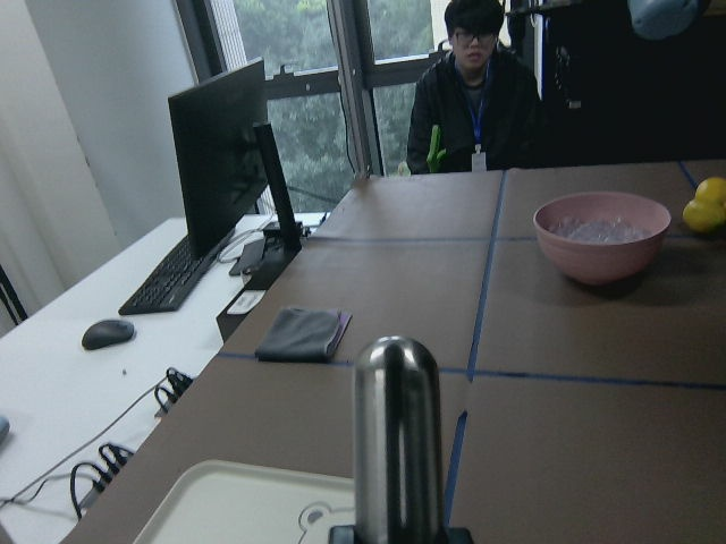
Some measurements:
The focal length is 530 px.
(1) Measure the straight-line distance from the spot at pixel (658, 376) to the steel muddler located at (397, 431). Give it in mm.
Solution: They're about 597 mm apart.
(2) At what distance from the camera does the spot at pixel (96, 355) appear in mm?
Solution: Estimated at 1005 mm.
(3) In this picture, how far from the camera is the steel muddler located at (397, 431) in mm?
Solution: It's roughly 123 mm from the lens.
